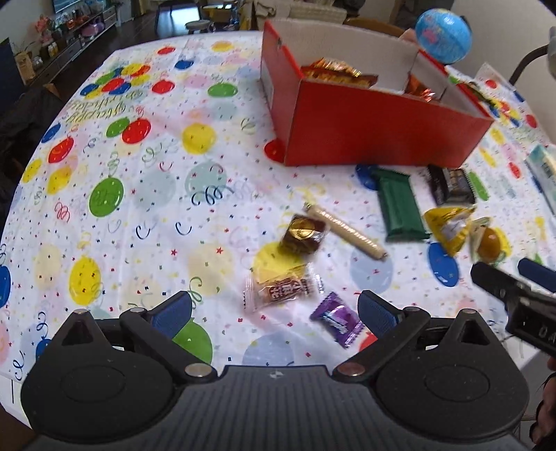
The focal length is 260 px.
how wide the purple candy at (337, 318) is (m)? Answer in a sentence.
The purple candy at (337, 318) is roughly 0.024 m across.
